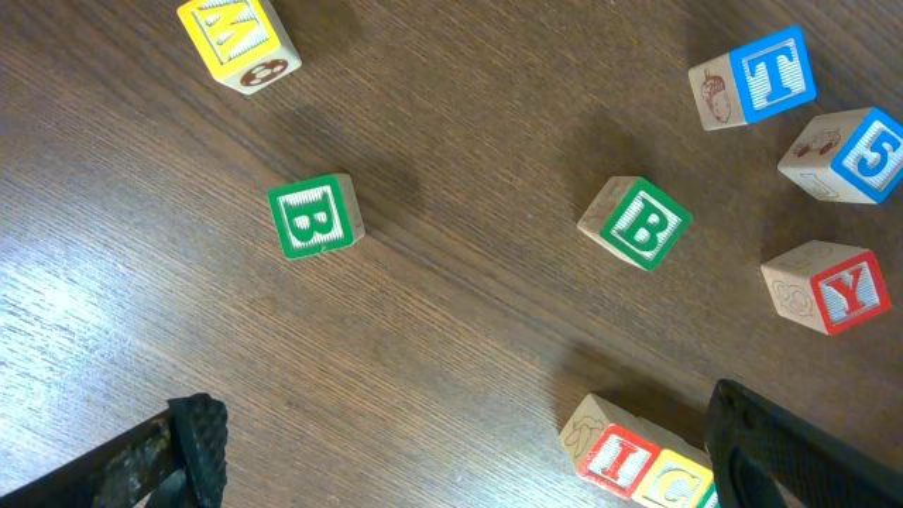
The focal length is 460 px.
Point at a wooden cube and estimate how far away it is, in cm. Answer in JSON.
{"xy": [823, 277], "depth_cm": 19.9}
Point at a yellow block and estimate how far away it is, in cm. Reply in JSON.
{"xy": [675, 481], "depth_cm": 21.2}
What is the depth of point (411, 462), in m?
0.24
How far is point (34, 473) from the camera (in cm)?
23.5
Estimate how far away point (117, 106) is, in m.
0.21
